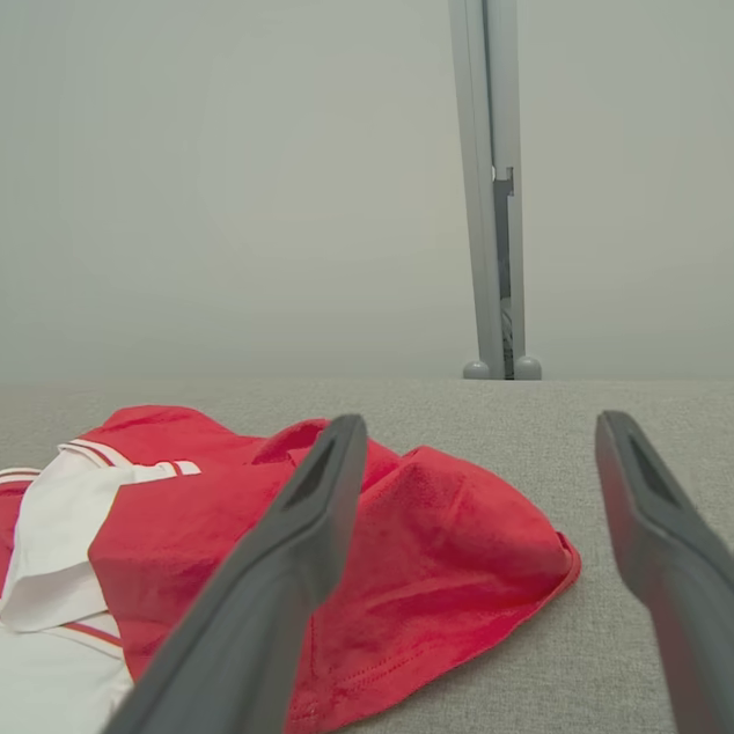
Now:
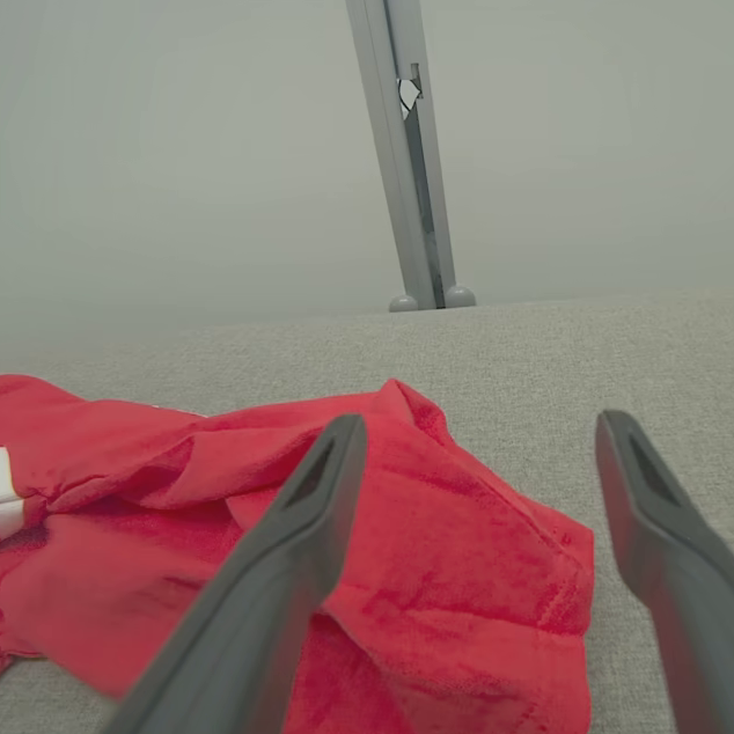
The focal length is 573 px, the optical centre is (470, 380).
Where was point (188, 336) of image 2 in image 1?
[305, 385]
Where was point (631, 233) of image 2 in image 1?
[691, 321]
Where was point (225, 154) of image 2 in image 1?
[337, 229]
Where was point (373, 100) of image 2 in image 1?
[469, 193]
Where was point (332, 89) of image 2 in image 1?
[436, 182]
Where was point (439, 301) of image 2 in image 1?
[509, 369]
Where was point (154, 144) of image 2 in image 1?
[279, 216]
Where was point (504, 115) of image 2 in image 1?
[582, 212]
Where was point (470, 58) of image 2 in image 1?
[557, 164]
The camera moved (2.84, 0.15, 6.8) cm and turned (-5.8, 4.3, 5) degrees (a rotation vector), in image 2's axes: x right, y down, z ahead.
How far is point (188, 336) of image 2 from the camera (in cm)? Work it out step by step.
In image 1: (305, 385)
Lens distortion: small
Corrected for the turn = (305, 385) rotated by (5.8, -4.3, -5) degrees = (255, 343)
Parallax in x = 255 − 188 = 67 px
Pixels from centre = 255 − 470 = -215 px
Depth = (focal length × move right − pixels from centre × move ahead) ÷ parallax = (573 × 2.84 − (-215) × 6.8) ÷ 67 = (1627.32 − (-1462)) ÷ 67 = 3089.32 ÷ 67 = 46.1 cm
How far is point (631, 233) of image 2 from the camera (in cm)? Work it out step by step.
In image 1: (691, 321)
Lens distortion: small
Corrected for the turn = (691, 321) rotated by (5.8, -4.3, -5) degrees = (638, 247)
Parallax in y = 247 − 233 = 14 px
Pixels from centre = 247 − 380 = -133 px
Depth = (focal length × move down − pixels from centre × move ahead) ÷ parallax = (573 × 0.15 − (-133) × 6.8) ÷ 14 = (85.95 − (-904.4)) ÷ 14 = 990.35 ÷ 14 = 70.7 cm
